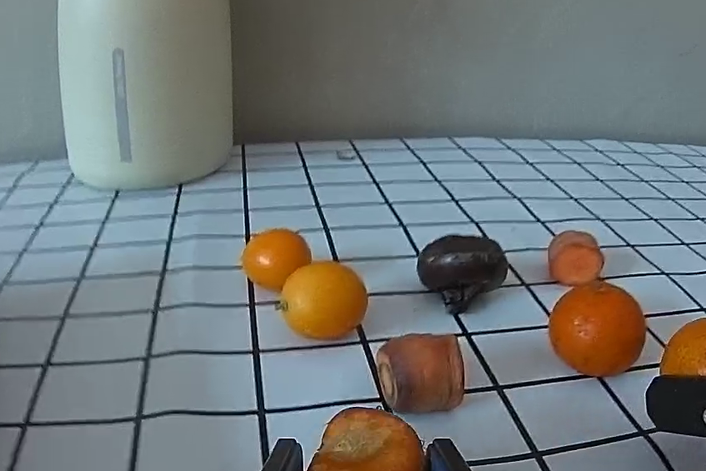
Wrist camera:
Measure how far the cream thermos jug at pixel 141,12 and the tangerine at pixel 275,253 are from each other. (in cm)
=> Approximately 21.1 cm
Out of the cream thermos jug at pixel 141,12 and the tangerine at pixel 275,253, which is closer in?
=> The tangerine
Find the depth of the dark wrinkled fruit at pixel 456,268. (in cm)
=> Approximately 28.8 cm
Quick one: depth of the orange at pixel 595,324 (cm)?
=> Approximately 24.1 cm
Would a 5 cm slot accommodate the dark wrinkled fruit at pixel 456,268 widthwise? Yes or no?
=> Yes
